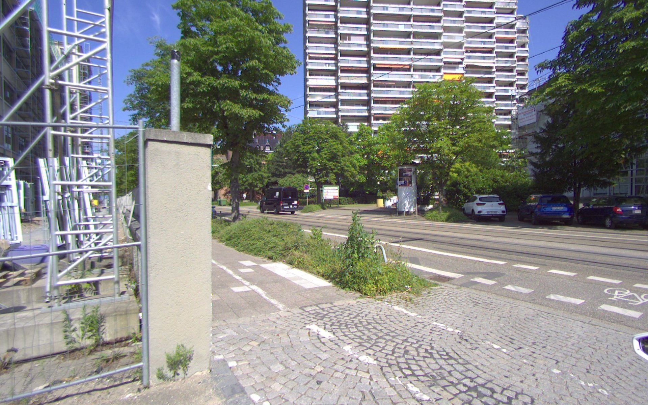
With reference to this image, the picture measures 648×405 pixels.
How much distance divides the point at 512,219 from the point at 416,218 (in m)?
5.48

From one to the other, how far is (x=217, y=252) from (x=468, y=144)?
20949mm

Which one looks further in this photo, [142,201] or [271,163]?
[271,163]

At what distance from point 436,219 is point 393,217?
294 cm

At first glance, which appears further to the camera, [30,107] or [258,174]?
[258,174]

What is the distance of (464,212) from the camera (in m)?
20.9

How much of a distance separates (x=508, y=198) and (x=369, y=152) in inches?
975

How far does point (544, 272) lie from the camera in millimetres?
6895

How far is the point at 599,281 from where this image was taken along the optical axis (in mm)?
6103

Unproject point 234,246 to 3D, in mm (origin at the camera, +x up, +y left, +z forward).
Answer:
(-1208, 2807, 10119)

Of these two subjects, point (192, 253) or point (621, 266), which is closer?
point (621, 266)

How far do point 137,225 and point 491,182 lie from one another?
2827cm

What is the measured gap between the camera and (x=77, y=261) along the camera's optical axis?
6.01 m

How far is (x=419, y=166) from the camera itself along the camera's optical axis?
2709 cm

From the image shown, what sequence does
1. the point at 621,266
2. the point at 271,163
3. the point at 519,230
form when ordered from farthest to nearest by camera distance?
the point at 271,163 > the point at 519,230 > the point at 621,266

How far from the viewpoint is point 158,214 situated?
2577mm

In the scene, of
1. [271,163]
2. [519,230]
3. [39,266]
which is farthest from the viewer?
[271,163]

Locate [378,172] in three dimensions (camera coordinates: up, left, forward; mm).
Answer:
(5017, -8365, 53244)

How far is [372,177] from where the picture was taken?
5041 centimetres

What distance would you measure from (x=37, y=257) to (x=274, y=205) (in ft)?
84.1

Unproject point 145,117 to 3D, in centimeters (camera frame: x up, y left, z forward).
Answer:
(605, 1312, 2406)

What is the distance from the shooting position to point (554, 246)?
9.57 m

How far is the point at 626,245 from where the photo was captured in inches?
379
